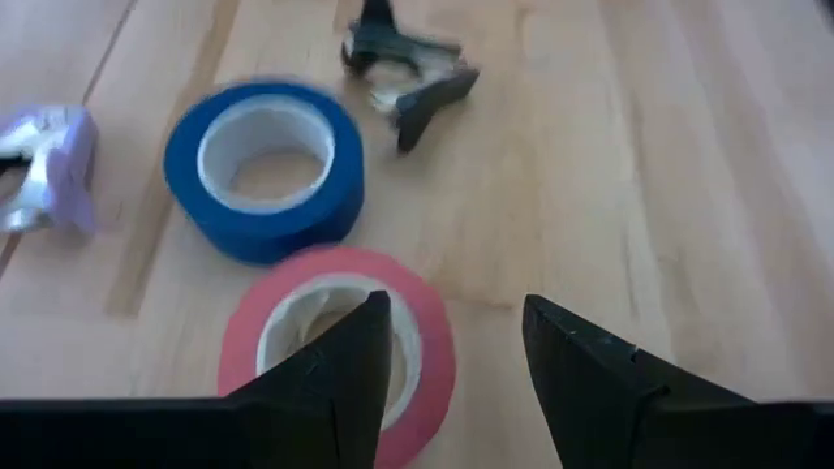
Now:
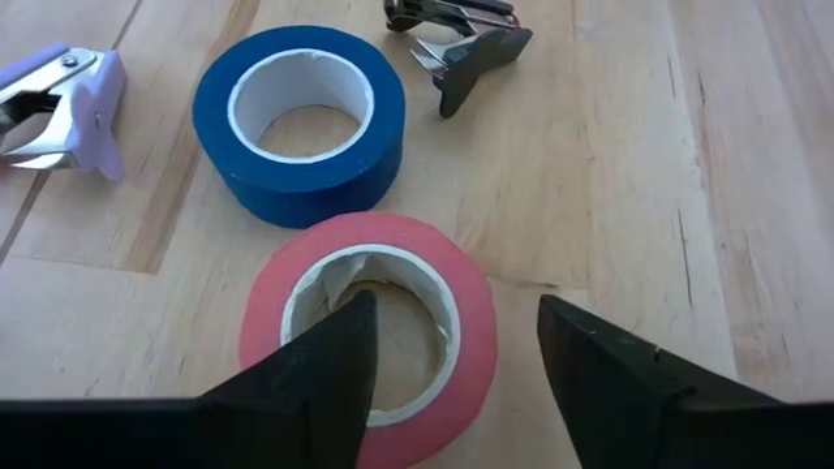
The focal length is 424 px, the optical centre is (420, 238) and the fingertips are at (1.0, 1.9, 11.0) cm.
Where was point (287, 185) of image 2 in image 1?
[256, 229]
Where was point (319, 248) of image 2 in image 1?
[289, 284]
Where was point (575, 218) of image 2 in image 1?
[527, 240]
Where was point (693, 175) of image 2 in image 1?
[632, 192]
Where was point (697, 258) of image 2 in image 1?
[639, 271]
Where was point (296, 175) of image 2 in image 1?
[264, 219]
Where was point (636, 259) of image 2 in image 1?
[584, 276]
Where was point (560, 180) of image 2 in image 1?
[512, 206]
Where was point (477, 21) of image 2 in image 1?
[428, 62]
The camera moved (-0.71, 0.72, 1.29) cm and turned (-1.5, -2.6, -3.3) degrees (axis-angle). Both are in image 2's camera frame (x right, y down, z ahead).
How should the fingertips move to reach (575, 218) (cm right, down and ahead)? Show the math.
Match in image 1: (527, 240)
Lens distortion: small
Corrected for the turn = (527, 240) rotated by (1.5, 2.6, 3.3) degrees = (548, 236)
Parallax in x = 548 - 575 = -27 px
Pixels from centre = 548 - 420 = 128 px
Depth = (focal length * move right - pixels from centre * move ahead) / parallax = (424 * (-0.71) - 128 * 1.29) / (-27) = (-301.04 - 165.12) / (-27) = -466.16 / (-27) = 17.3 cm
Right of the camera = (x - centre x) * depth / focal length = (575 - 420) * 17.3 / 424 = 6.3 cm
Down from the camera = (y - centre y) * depth / focal length = (218 - 238) * 17.3 / 424 = -0.8 cm
Offset = (right, down, depth) - fingertips = (6.3, -0.8, 17.3) - (1.0, 1.9, 11.0) = (5.3, -2.7, 6.3) cm
Between the fingers? no
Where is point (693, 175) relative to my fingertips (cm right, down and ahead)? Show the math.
Match in image 1: (632, 192)
Lens distortion: small
Corrected for the turn = (632, 192) rotated by (1.5, 2.6, 3.3) degrees = (660, 193)
Parallax in x = 660 - 693 = -33 px
Pixels from centre = 660 - 420 = 240 px
Depth = (focal length * move right - pixels from centre * move ahead) / parallax = (424 * (-0.71) - 240 * 1.29) / (-33) = (-301.04 - 309.6) / (-33) = -610.64 / (-33) = 18.5 cm
Right of the camera ~ 12.1 cm
Down from the camera ~ -2.8 cm
Offset = (right, down, depth) - fingertips = (12.1, -2.8, 18.5) - (1.0, 1.9, 11.0) = (11.1, -4.7, 7.5) cm
Between the fingers? no
